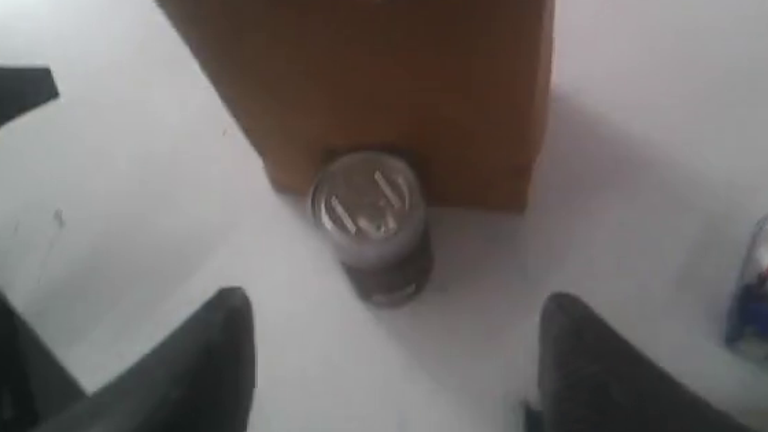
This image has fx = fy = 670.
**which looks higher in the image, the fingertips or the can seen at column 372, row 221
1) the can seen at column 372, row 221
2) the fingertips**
1

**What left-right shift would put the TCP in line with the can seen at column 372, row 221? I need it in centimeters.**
1.0 cm left

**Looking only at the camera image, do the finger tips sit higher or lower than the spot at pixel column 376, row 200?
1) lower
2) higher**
1

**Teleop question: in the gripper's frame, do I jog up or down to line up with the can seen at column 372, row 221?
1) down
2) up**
1

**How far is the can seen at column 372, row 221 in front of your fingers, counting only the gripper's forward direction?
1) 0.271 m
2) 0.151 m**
1

